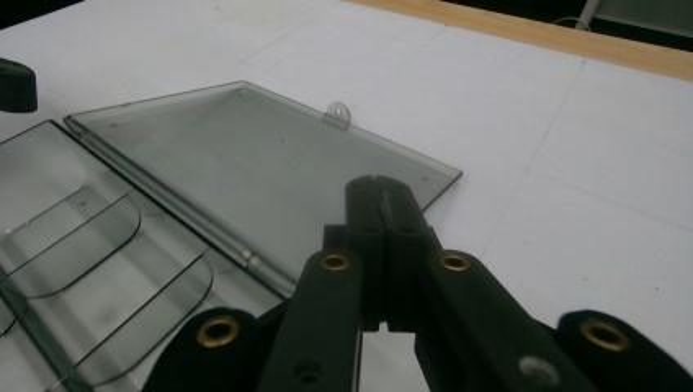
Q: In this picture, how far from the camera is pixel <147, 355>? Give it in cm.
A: 14.5cm
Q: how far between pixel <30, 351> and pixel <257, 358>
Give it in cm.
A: 15.4cm
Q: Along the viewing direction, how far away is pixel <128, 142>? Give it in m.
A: 0.237m
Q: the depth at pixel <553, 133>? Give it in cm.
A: 22.8cm
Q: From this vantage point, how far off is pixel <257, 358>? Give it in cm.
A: 5.7cm
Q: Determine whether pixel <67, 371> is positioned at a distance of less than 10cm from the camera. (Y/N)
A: N
